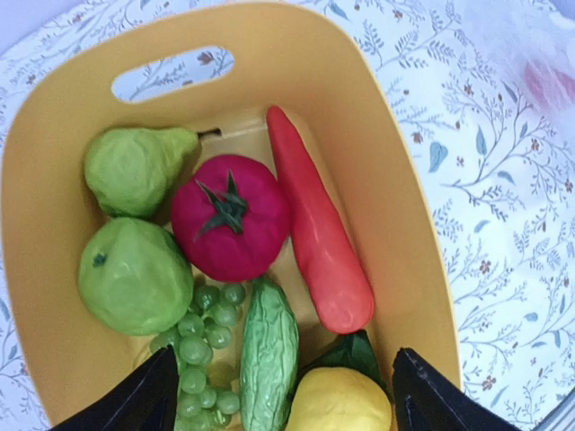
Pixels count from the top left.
Answer this for the image: pixel x=131, y=368 closer to the camera than pixel x=454, y=273?
Answer: Yes.
Which one is less deep in the scene, pixel x=474, y=210 or pixel x=272, y=310?
Answer: Pixel x=272, y=310.
Estimate the real-world distance between pixel x=272, y=310 and pixel x=271, y=326.
Answer: About 11 mm.
What is the direct line distance between pixel x=131, y=368 and pixel x=36, y=71?
Answer: About 337 mm.
Camera-to-pixel x=271, y=326 range?
Answer: About 191 mm.
please estimate depth for pixel x=230, y=406
Answer: About 185 mm.
How far does the camera sit from pixel x=36, y=71?
Answer: About 250 mm.
